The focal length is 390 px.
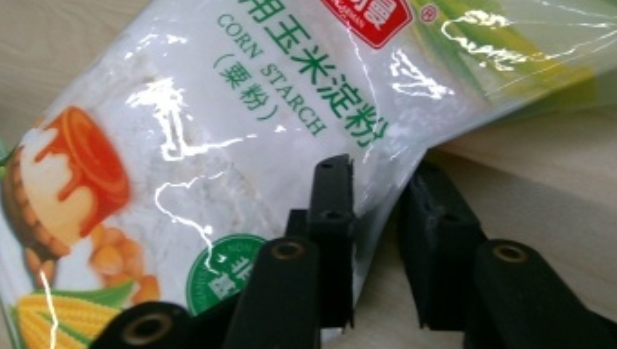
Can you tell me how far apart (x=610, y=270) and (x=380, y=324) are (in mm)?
60

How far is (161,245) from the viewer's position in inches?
3.57

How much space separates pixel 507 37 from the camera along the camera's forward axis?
87 mm

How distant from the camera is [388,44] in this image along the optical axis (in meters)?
0.09

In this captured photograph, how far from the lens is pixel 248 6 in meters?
0.10

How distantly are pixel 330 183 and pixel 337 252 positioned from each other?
0.053 feet

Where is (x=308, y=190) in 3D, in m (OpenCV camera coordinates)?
(0.000, 0.004, 0.093)

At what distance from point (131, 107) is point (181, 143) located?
0.054 ft

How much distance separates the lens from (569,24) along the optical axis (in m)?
0.08

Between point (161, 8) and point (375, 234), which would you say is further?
point (161, 8)

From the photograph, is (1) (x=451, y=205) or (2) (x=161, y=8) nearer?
(1) (x=451, y=205)

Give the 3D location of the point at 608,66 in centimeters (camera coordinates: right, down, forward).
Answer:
(6.7, -2.4, 8.2)

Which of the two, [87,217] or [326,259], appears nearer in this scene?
[326,259]

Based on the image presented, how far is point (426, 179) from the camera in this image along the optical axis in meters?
0.08

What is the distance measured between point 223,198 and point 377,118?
4.1 centimetres

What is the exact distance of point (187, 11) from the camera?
10.5 centimetres

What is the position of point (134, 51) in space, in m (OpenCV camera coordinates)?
(-0.045, -0.032, 0.105)

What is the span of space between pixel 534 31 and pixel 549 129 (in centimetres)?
2.9

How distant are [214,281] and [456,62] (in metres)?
0.07

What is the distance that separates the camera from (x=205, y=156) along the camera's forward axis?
9.4 cm

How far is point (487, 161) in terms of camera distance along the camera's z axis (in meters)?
0.11
